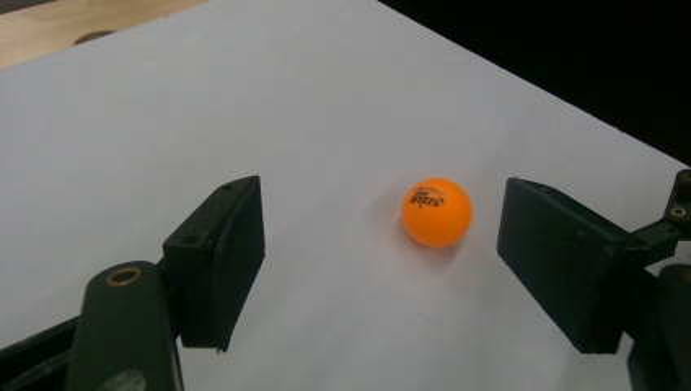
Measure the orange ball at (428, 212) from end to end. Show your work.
Physical size: about 3.8 cm
Edge pixels: (401, 212), (471, 212)
Size in pixels = 471 - 401 = 70 px
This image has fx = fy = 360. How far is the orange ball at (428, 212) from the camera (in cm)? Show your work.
Distance from the camera = focal length * physical size / size in pixels = 360 * 3.8 / 70 = 19.5 cm
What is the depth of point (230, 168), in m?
0.223
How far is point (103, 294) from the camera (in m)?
0.060
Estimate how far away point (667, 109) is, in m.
0.407
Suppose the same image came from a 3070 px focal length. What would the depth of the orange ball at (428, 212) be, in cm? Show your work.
Distance from the camera = focal length * physical size / size in pixels = 3070 * 3.8 / 70 = 166.7 cm
